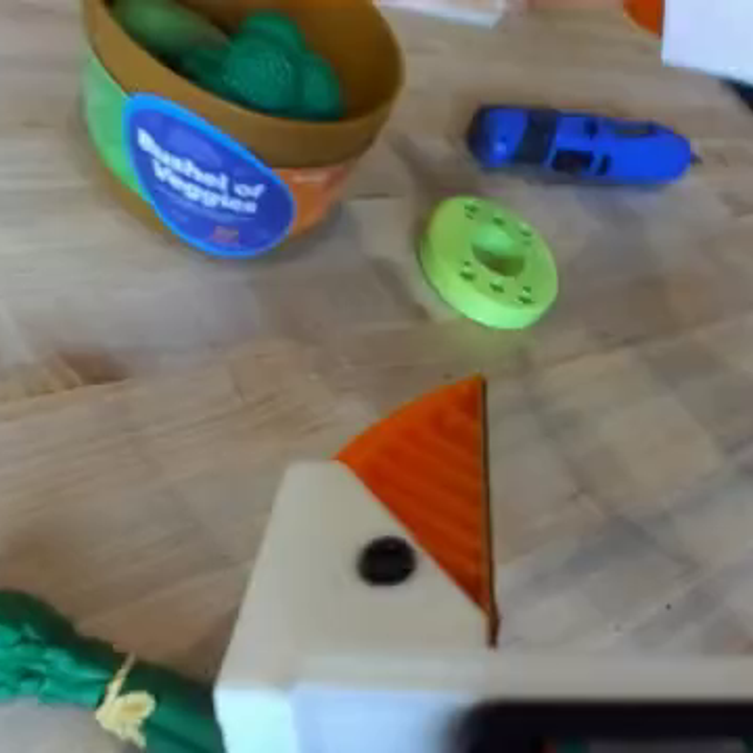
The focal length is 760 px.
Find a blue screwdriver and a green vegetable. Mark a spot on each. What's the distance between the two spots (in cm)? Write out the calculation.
Blue screwdriver: at (578, 145), depth ≈ 53.1 cm
Green vegetable: at (30, 666), depth ≈ 23.5 cm
Difference in the image plane ≈ 32.6 cm
Depth difference = 53.1 - 23.5 = 29.6 cm
Total distance = √(difference in the image plane² + depth difference²) = √(32.6² + 29.6²) = 44.0 cm
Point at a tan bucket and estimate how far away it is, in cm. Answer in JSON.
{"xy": [218, 178], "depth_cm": 32.0}
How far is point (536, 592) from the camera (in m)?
0.364
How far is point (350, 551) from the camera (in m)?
0.117
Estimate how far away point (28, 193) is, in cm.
34.3
